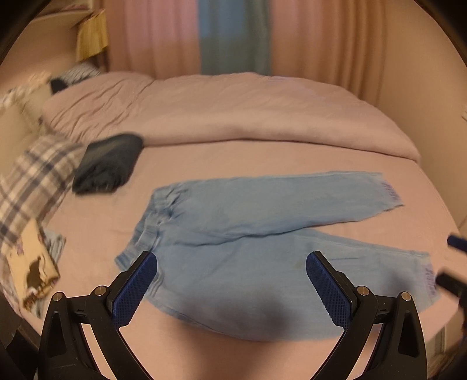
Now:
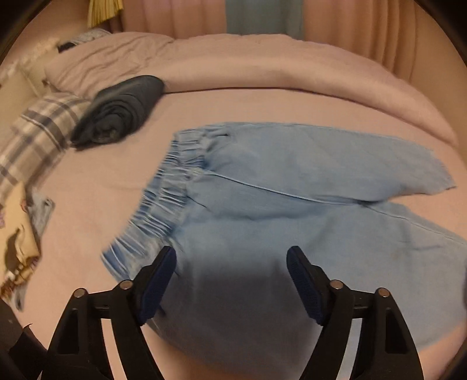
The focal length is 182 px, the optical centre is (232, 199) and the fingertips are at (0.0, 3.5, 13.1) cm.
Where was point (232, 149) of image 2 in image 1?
[187, 203]
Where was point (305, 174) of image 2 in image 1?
[234, 220]
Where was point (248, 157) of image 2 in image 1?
[198, 210]
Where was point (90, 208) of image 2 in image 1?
[96, 245]
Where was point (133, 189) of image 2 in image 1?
[126, 233]
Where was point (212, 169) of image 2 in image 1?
[173, 217]
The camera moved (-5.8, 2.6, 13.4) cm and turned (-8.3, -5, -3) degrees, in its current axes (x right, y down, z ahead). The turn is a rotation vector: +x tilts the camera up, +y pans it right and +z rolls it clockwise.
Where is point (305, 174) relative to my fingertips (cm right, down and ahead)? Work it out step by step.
Same point in image 1: (234, 220)
Lens distortion: small
With the camera's turn undone = (234, 220) rotated by (8.3, 5, 3) degrees = (249, 194)
Parallax in x = 249 - 305 = -56 px
Pixels from centre = 249 - 232 = 17 px
Depth = (focal length × move right - pixels from centre × move ahead) / parallax = (182 × (-5.8) - 17 × 13.4) / (-56) = (-1055.6 - 227.8) / (-56) = -1283.4 / (-56) = 22.9 cm
Right of the camera ≈ 9.8 cm
Down from the camera ≈ -3.4 cm
Offset = (right, down, depth) - fingertips = (9.8, -3.4, 22.9) - (0.0, 3.5, 13.1) = (9.8, -6.9, 9.8) cm
Between the fingers? no
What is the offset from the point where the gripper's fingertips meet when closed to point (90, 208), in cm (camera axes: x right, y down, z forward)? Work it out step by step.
Same point in image 1: (96, 245)
Lens distortion: too large to triangulate
Estimated depth ≈ 23.2 cm
Right of the camera ≈ -23.5 cm
Down from the camera ≈ 1.5 cm
Offset = (right, down, depth) - fingertips = (-23.5, 1.5, 23.2) - (0.0, 3.5, 13.1) = (-23.5, -2.0, 10.1) cm
Between the fingers? no
